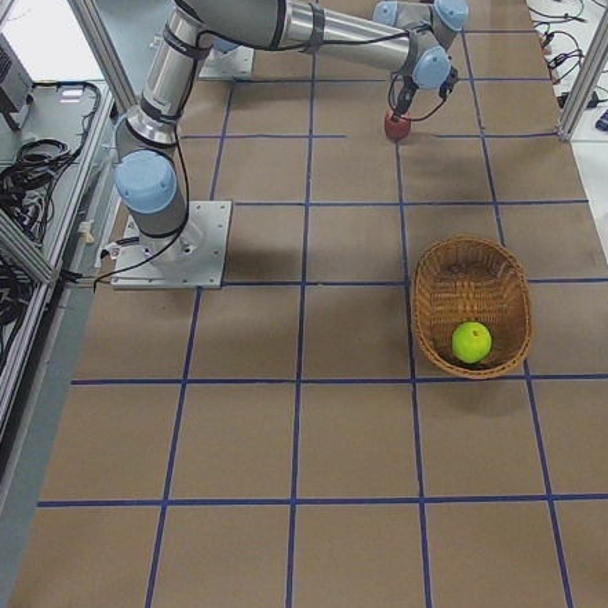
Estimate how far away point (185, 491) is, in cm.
95.6
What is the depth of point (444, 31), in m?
1.080
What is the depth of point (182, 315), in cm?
114.4
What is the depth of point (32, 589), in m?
0.874
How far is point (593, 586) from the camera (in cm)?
87.0
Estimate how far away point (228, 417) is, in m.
1.029
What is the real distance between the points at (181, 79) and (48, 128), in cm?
182.6
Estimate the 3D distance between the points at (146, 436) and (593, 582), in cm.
85.9
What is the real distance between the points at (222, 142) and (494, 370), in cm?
95.0
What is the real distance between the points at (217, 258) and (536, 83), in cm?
108.4
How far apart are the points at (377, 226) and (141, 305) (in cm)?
58.4
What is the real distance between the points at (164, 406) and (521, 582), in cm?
74.4
